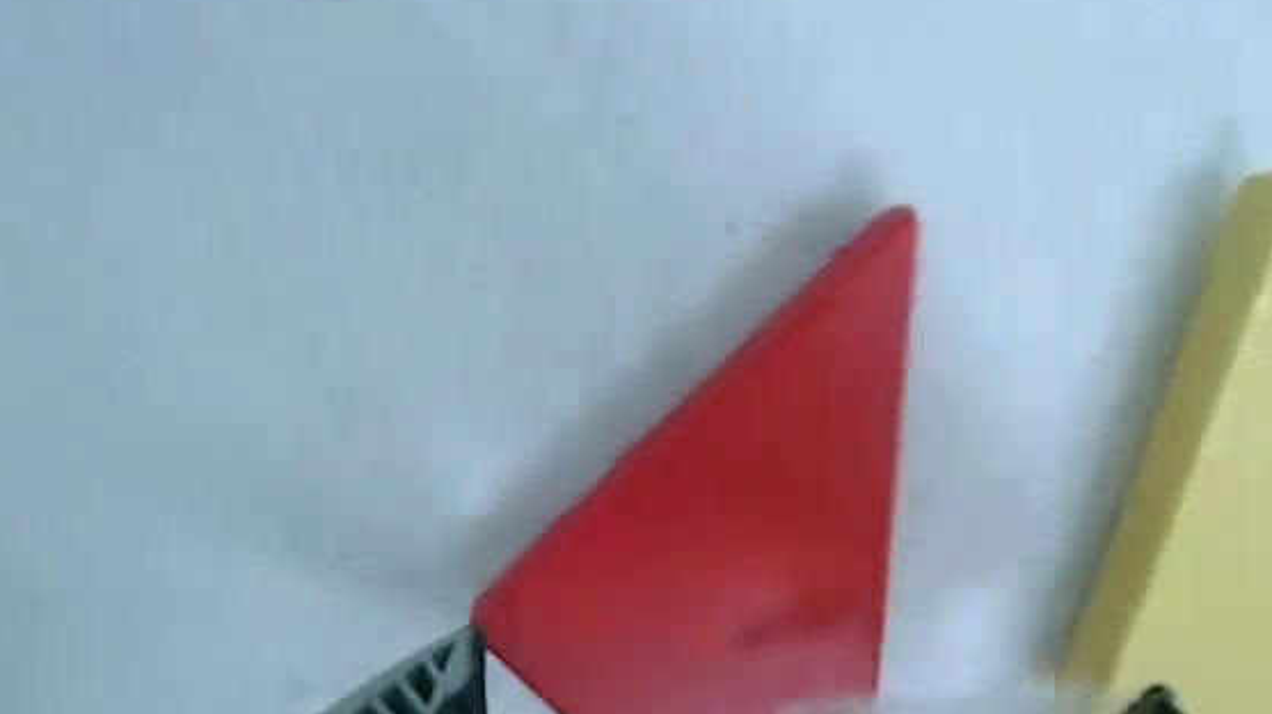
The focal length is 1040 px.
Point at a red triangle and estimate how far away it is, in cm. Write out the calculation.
Position in the image: (746, 637)
Edges: (519, 555), (885, 591)
Apparent size = √((885 − 519)² + (591 − 555)²) = 368 px
True size ≈ 4.2 cm
Distance from the camera = focal length × true size ÷ apparent size = 1040 × 4.2 ÷ 368 = 11.9 cm
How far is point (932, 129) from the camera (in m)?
0.11
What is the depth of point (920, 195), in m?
0.11
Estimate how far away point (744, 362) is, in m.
0.11
